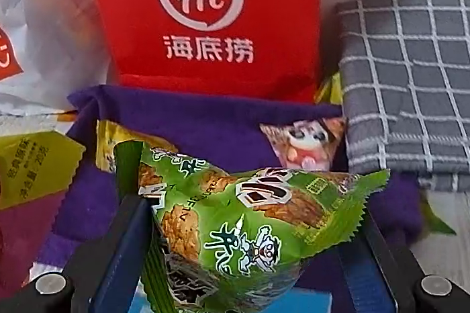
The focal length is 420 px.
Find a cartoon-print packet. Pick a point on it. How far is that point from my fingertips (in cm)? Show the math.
Where the fingertips would meet: at (248, 213), depth: about 12.9 cm
Cartoon-print packet: at (306, 145), depth: about 34.3 cm
Ahead = object depth - fingertip depth = 34.3 - 12.9 = 21.4 cm
Right of the fingertips: about 5.1 cm
Down from the fingertips: about 0.2 cm
Straight-line distance = sqrt(ahead^2 + right^2 + down^2) = sqrt(21.4^2 + 5.1^2 + 0.2^2) = 22.0 cm
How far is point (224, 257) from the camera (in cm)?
9.0
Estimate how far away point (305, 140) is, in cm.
34.6
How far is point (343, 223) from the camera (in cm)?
9.4
